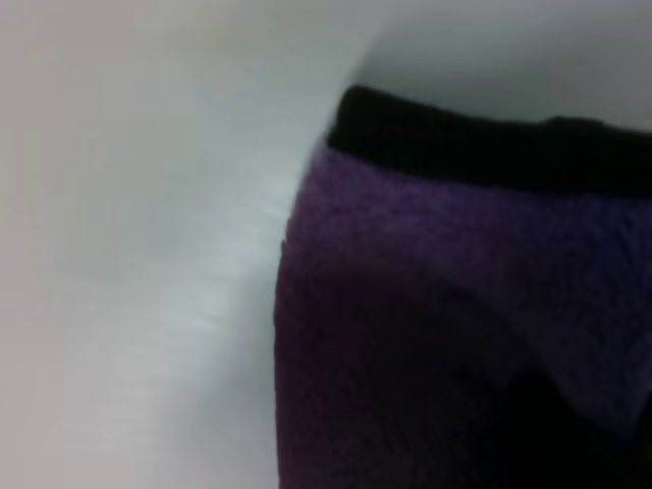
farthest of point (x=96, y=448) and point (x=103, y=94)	point (x=96, y=448)
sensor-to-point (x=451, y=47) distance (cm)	10.3
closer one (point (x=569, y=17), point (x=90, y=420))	point (x=569, y=17)
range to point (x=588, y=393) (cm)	12.0
